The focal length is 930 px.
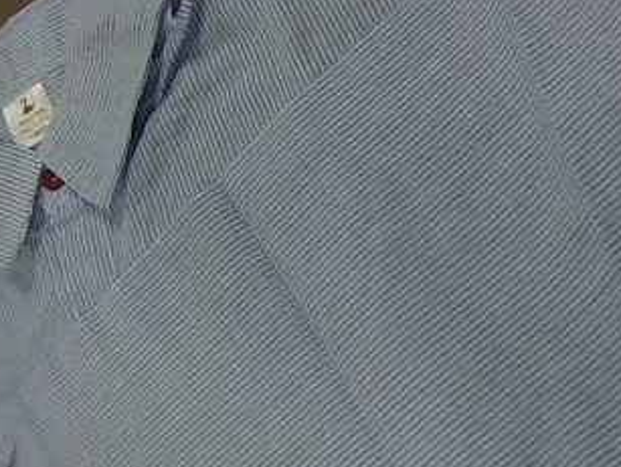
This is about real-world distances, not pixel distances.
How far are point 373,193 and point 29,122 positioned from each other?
0.18 meters

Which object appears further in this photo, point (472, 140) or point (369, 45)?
point (369, 45)

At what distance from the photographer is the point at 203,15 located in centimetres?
40.5

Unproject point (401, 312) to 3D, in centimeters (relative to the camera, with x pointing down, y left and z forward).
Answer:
(2.9, -3.4, 34.7)

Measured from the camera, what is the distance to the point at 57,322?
1.401ft

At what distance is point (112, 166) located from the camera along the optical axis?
0.41 meters

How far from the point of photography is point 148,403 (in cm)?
39.7

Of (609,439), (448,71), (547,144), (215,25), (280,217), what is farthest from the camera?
(215,25)

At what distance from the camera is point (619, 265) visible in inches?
11.98

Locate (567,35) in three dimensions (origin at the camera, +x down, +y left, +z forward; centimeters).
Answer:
(-7.0, -9.0, 32.1)

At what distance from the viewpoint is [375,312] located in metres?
0.35

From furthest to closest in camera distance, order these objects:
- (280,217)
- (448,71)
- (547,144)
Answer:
(280,217)
(448,71)
(547,144)

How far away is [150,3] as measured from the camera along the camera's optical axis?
1.312ft

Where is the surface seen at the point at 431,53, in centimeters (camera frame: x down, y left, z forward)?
(-6.9, -4.6, 35.2)

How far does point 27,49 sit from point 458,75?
213 millimetres

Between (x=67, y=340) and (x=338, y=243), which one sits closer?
(x=338, y=243)

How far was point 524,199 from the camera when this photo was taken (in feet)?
1.08

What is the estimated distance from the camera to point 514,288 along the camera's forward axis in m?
0.33

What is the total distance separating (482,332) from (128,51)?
7.71 inches

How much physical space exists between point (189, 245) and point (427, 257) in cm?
10.5

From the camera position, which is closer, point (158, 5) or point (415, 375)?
point (415, 375)

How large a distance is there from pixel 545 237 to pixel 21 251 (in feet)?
0.80

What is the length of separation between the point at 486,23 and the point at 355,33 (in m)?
0.06
